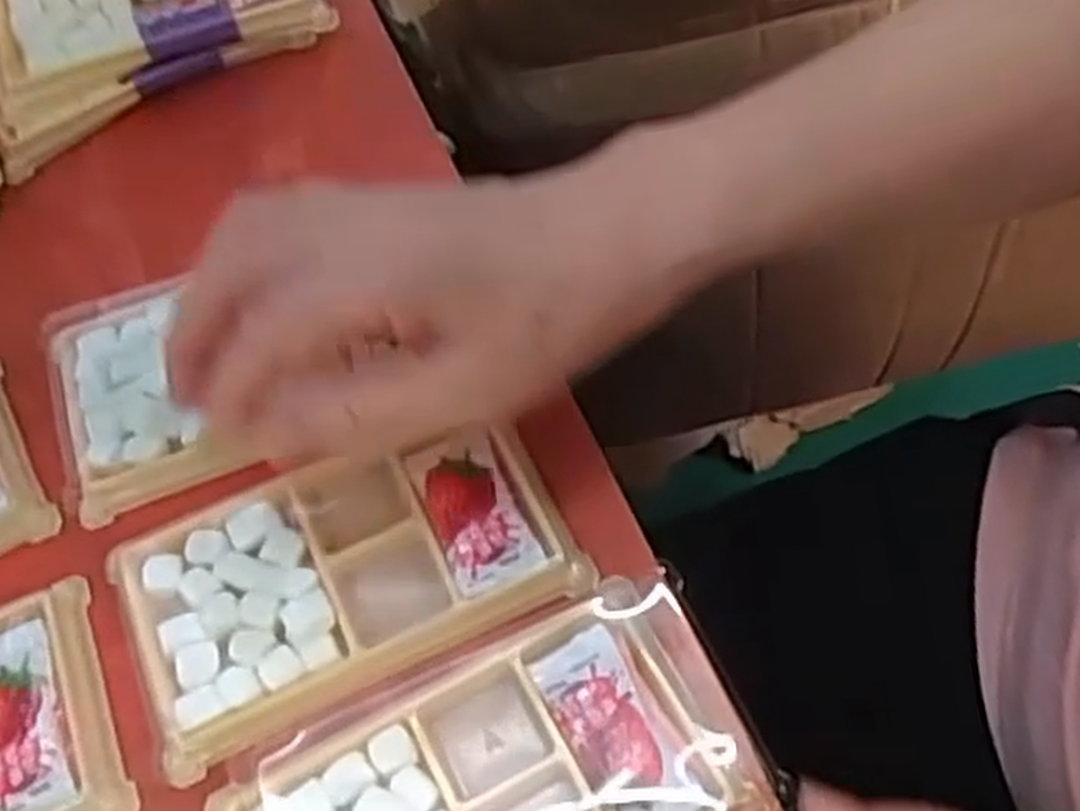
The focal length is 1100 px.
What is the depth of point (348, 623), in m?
0.332
